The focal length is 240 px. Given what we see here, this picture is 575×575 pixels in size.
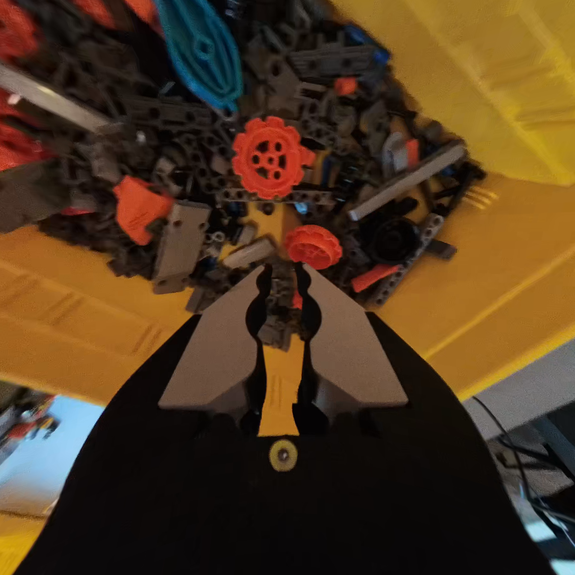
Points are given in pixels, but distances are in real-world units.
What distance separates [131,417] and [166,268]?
11.8 centimetres

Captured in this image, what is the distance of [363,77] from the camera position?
0.395ft

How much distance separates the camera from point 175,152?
134 mm

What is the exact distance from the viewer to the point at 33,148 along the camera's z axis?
13.3 cm

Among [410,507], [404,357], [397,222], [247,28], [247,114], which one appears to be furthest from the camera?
[397,222]

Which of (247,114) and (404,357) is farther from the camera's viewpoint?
(247,114)

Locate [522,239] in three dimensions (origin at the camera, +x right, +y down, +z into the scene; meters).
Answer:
(0.118, -0.024, 0.121)

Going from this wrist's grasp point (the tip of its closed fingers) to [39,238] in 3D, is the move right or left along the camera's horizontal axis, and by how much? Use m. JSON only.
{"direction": "left", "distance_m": 0.155}

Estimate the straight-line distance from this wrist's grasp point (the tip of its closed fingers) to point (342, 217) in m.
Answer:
0.05

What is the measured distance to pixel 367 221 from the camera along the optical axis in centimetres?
15.9

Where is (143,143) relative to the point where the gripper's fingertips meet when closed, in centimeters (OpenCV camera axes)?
(-6.9, -5.7, -3.5)

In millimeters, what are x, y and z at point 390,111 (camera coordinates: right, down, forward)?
(55, -95, 130)

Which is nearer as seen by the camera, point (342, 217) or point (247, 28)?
point (247, 28)

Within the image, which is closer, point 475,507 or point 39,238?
point 475,507

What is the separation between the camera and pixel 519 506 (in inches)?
96.50

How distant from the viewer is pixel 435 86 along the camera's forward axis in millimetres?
111

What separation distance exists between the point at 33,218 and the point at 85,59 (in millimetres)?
80

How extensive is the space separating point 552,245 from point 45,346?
0.807ft

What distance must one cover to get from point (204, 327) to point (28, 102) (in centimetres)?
14.0

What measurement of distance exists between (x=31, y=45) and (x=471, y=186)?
0.24 metres

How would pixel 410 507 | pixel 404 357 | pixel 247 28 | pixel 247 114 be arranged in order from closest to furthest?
1. pixel 410 507
2. pixel 404 357
3. pixel 247 28
4. pixel 247 114

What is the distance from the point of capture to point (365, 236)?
0.16 metres

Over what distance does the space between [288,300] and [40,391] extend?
205mm

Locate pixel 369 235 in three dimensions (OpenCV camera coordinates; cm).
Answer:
(5.3, -3.4, 15.6)

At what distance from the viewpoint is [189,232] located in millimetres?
150

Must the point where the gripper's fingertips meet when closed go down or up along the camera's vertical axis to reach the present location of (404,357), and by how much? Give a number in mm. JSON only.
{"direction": "down", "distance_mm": 35}

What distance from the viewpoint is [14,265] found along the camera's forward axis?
0.443ft
